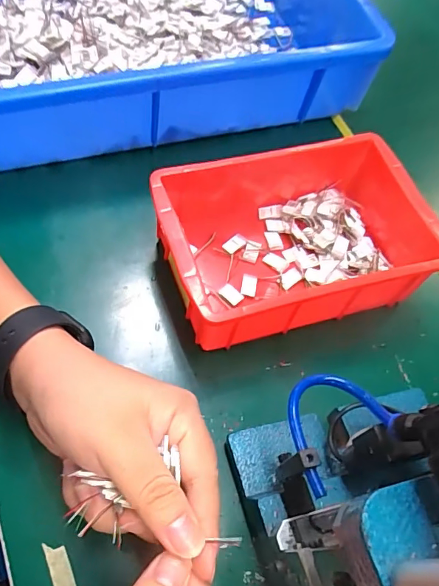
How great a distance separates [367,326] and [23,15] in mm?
409

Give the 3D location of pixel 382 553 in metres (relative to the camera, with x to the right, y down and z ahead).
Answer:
(0.045, 0.072, 0.114)

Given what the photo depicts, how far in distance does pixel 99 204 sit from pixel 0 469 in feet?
0.759

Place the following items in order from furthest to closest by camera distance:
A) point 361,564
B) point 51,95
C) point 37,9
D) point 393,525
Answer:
point 37,9
point 51,95
point 361,564
point 393,525

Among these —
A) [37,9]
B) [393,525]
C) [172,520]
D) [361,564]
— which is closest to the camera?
[393,525]

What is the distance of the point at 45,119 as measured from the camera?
0.354m

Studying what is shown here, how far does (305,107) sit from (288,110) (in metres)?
0.017

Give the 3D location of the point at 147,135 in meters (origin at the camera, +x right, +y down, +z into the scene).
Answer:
(-0.065, -0.131, 0.408)

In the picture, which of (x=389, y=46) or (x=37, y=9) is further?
(x=37, y=9)

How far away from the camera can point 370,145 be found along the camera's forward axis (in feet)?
1.257

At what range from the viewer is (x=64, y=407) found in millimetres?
209

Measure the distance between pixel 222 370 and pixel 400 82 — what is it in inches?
14.40

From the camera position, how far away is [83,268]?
1.162 ft

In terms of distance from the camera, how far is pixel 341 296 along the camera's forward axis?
31.4 cm

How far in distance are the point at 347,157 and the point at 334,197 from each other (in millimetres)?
35

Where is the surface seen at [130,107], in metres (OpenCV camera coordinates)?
(-0.072, -0.141, 0.372)

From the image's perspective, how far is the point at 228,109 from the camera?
41.8 cm

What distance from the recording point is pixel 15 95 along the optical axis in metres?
0.325

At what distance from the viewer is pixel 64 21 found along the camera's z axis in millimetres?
465

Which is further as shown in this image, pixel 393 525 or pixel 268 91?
pixel 268 91

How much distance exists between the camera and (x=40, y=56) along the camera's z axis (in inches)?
16.35

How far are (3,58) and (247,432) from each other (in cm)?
37.7

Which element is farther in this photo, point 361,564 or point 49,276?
point 49,276
